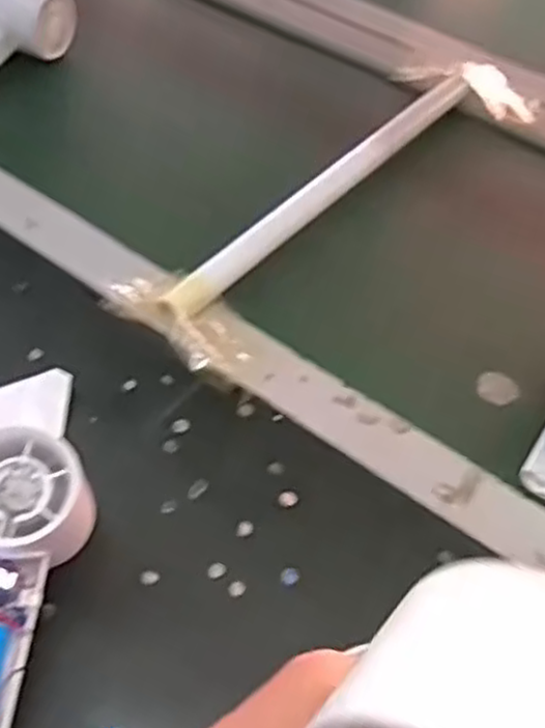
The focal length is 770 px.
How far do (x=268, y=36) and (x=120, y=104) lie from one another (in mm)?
155

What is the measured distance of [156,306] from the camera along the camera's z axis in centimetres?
46.2

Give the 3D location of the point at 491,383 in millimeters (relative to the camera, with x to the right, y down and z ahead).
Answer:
(131, 12, 467)

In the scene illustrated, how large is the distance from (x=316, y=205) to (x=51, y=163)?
24.6 cm

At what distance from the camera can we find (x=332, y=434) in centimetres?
42.7

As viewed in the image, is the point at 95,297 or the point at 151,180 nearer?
the point at 95,297

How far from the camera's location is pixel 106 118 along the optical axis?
2.180 ft

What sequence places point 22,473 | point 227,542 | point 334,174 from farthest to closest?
point 334,174 → point 227,542 → point 22,473

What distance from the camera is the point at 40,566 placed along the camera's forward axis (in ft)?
1.126

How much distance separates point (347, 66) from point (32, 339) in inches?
16.45

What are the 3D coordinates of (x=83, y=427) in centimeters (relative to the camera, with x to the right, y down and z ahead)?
(-10.4, 3.6, 42.2)

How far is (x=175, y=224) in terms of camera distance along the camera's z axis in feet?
2.199

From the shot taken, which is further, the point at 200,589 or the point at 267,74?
the point at 267,74

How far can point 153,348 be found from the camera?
46.1 cm

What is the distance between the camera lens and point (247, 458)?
0.417 m

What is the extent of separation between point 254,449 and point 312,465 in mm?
33

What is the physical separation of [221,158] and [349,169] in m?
0.174

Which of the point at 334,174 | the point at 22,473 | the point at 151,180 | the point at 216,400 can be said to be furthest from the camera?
the point at 151,180

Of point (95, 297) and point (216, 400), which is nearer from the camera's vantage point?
point (216, 400)

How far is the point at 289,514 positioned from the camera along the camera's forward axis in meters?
0.399

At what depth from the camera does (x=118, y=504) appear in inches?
15.47

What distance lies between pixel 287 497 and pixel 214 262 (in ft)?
0.517

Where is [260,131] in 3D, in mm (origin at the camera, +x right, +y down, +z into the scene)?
(-11, -204, 698)
